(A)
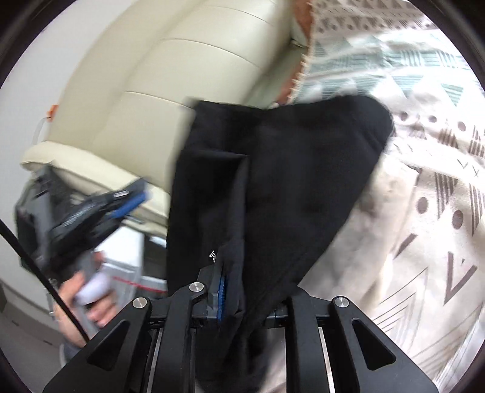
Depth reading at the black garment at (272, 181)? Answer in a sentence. I'd estimate 0.130 meters.
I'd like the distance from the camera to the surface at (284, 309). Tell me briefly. Around 0.081 meters.
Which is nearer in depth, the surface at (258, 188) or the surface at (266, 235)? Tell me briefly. The surface at (266, 235).
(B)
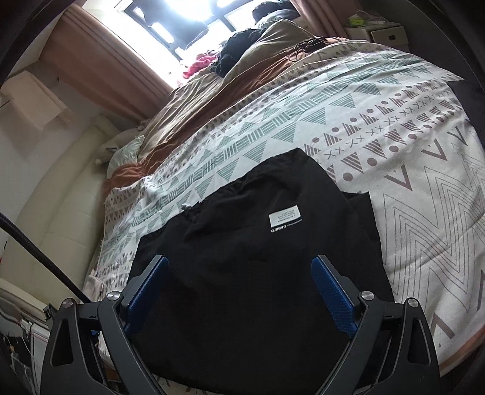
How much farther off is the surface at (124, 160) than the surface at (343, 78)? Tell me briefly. Estimated 0.767 meters.
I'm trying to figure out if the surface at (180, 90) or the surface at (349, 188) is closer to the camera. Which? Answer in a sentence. The surface at (349, 188) is closest.
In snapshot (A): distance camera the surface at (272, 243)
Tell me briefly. Roughly 0.106 meters from the viewpoint.
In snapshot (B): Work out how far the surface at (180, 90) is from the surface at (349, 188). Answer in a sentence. My estimate is 1.630 meters.
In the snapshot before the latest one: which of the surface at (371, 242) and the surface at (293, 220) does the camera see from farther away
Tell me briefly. Farther: the surface at (371, 242)
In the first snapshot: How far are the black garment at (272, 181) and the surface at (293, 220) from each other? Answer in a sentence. I'd say 0.035 meters.
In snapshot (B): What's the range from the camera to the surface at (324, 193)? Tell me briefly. Maybe 0.272 meters.
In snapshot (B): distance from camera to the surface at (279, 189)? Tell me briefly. Roughly 0.339 meters from the viewpoint.
